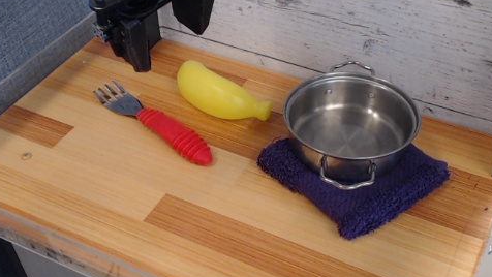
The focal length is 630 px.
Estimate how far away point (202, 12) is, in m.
0.426
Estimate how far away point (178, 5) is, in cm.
44.0
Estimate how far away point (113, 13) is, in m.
0.372
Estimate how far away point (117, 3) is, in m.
0.360
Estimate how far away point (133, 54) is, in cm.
39.3
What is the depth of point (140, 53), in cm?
39.7
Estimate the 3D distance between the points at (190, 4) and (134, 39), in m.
0.064
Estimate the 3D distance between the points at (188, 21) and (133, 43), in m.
0.070
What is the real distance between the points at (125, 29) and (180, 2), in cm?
7.4
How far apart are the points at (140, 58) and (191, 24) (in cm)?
6.0
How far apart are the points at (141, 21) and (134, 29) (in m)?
0.007
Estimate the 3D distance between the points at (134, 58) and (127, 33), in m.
0.024
